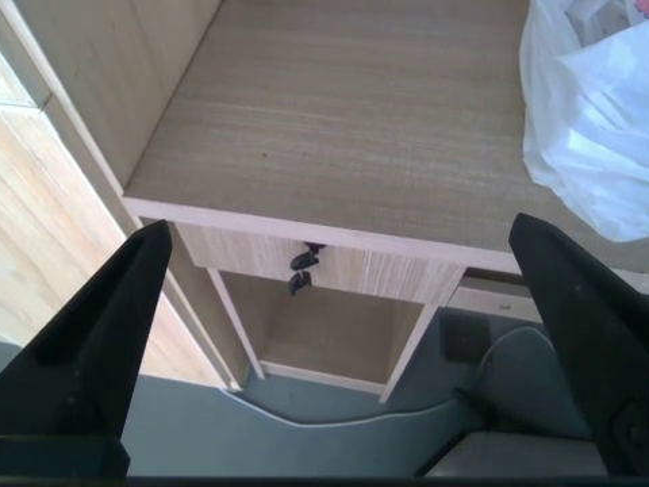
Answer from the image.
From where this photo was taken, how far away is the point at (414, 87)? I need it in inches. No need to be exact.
17 inches
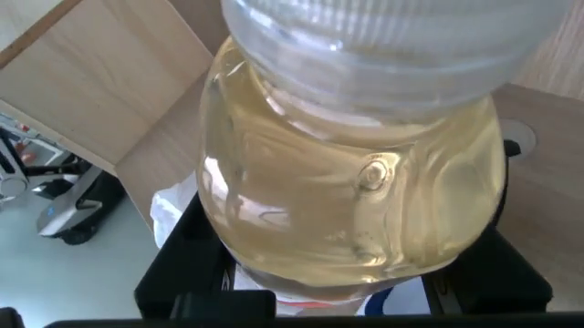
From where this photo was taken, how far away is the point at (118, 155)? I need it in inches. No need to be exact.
25 inches
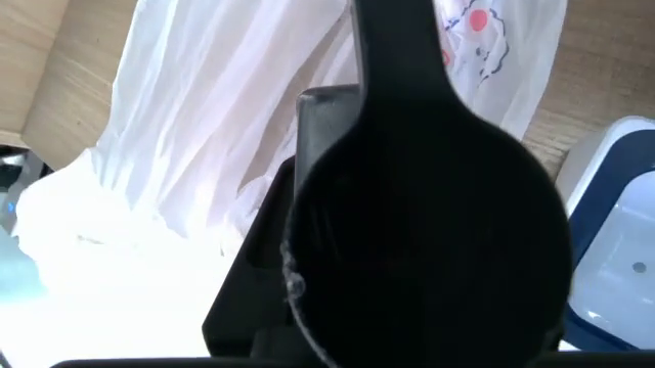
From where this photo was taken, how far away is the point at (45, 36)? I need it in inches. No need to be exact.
16 inches
